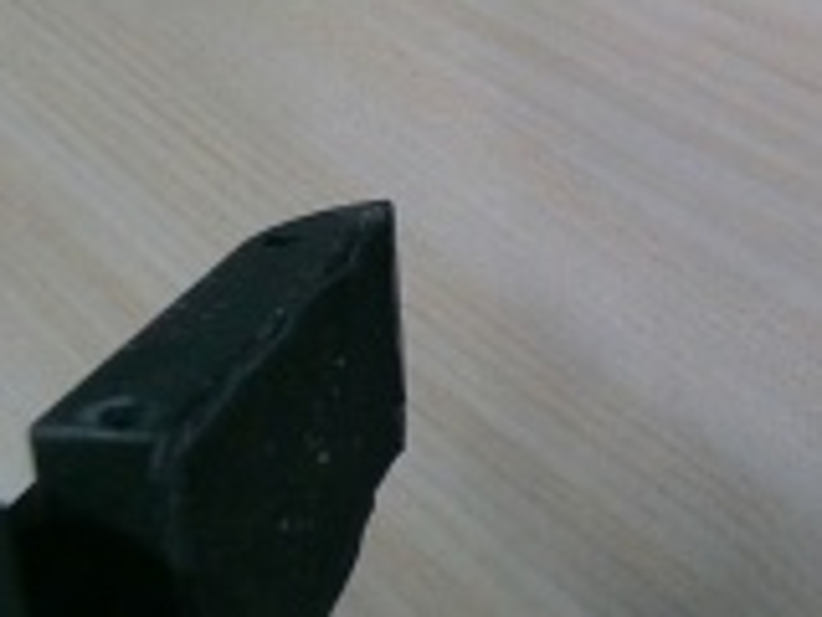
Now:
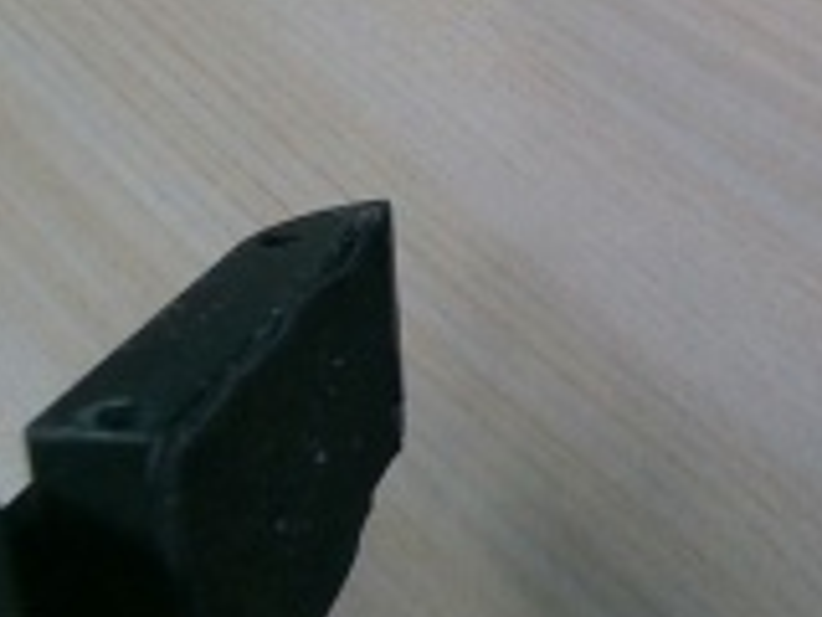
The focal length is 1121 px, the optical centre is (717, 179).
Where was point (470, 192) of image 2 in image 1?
[471, 261]
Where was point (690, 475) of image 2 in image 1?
[680, 504]
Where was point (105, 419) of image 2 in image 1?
on the gripper
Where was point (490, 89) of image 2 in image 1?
[486, 169]
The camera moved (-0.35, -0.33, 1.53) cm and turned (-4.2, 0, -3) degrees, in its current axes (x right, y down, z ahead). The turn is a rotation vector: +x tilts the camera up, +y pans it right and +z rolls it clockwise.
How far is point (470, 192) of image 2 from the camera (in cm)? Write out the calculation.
In image 1: (471, 261)
Lens distortion: small
Without the rotation = (471, 261) rotated by (4.2, 0, 3) degrees = (470, 166)
Shift in y = 166 - 192 = -26 px
Pixels from centre = 166 - 179 = -13 px
Depth = (focal length * move down - pixels from centre * move ahead) / shift = (1121 * (-0.33) - (-13) * 1.53) / (-26) = (-369.93 - (-19.89)) / (-26) = -350.04 / (-26) = 13.5 cm
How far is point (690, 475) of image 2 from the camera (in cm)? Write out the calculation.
In image 1: (680, 504)
Lens distortion: small
Without the rotation = (680, 504) rotated by (4.2, 0, 3) degrees = (666, 414)
Shift in y = 414 - 475 = -61 px
Pixels from centre = 414 - 179 = 235 px
Depth = (focal length * move down - pixels from centre * move ahead) / shift = (1121 * (-0.33) - 235 * 1.53) / (-61) = (-369.93 - 359.55) / (-61) = -729.48 / (-61) = 12.0 cm
